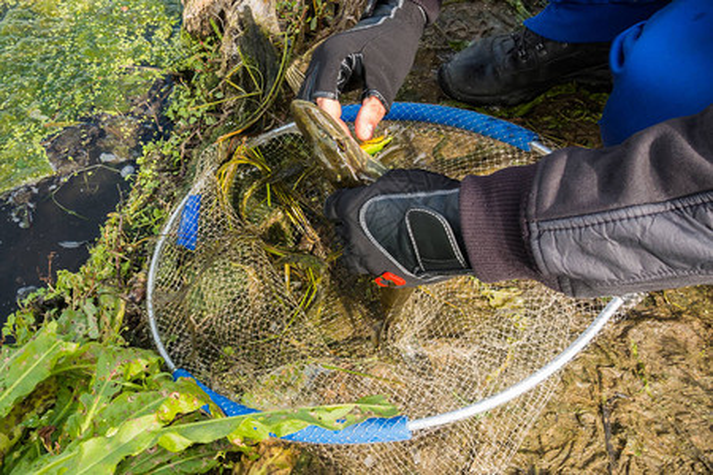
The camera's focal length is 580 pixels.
When the blue net rim at (457, 122) and the fish are compared by distance to the camera, the closer is the fish.
When the grey jacket cuff at (498, 225) and the spot at (626, 360) are compared by distance to the camera, the closer is the grey jacket cuff at (498, 225).
When the black glove at (401, 228) and the spot at (446, 144) are compared by distance to the camera, the closer is the black glove at (401, 228).
When the black rubber boot and the spot at (423, 374) are compared by distance to the camera, the closer is the spot at (423, 374).
The 3D distance between the grey jacket cuff at (498, 225) and the blue net rim at (457, 122) comes to 0.311 meters.
Relative to the camera, the spot at (675, 338) sits at a depth of 0.653 meters.
The vector from the fish at (335, 148) to the black glove at (401, 228) has a length of 0.121 meters.
